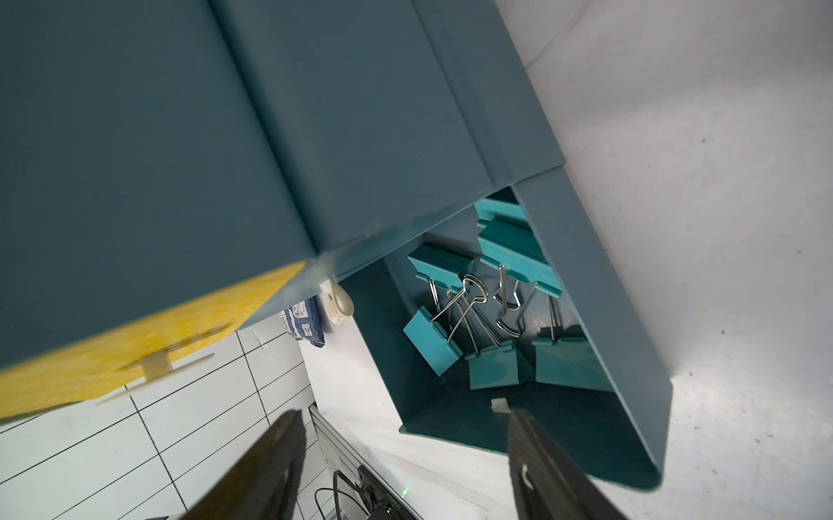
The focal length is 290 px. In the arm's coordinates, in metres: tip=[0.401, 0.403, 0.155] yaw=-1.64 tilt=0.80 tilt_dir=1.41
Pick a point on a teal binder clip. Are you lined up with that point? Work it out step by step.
Teal binder clip: pixel (568, 365)
Going straight down, the gripper lands at: (548, 300)
Offset right in the picture: about 0.016 m
Offset up in the picture: about -0.039 m
Picture right, in the arm's axes = (cos(yaw), sin(yaw)) = (cos(-1.64), sin(-1.64)) = (-0.069, -0.998)
Picture up, in the arm's axes = (-sin(yaw), cos(yaw)) = (0.998, -0.069)
Move = offset right * picture right + offset up * picture up = 0.016 * (-0.069, -0.998) + (-0.039) * (0.998, -0.069) = (-0.040, -0.013) m
New position = tip + move = (0.401, 0.403) + (-0.040, -0.013) = (0.361, 0.390) m
Length of the move = sqrt((-0.040)^2 + (-0.013)^2) = 0.042 m
Lined up (within 0.02 m)? 0.042 >= 0.02, so no
